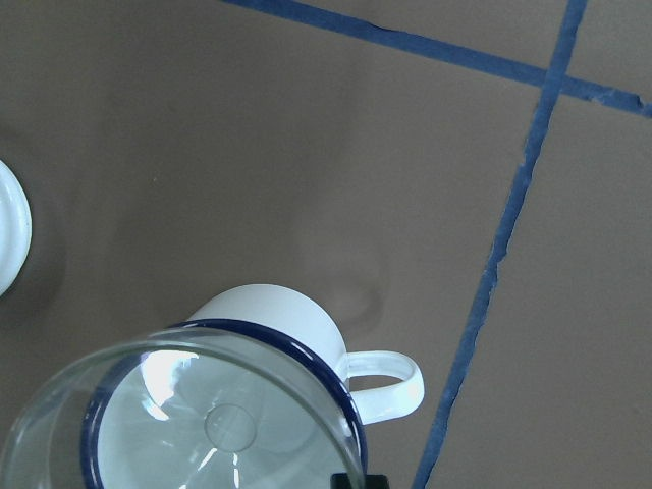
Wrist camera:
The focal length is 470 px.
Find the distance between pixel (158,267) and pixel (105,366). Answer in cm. Approximately 8.6 cm.
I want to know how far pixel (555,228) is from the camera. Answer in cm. 26.0 cm, roughly.
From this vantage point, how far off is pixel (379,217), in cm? 26.3 cm, roughly.
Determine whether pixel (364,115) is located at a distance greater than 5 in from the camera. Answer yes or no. yes
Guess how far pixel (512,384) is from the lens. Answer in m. 0.273 m.
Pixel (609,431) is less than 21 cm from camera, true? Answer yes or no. no
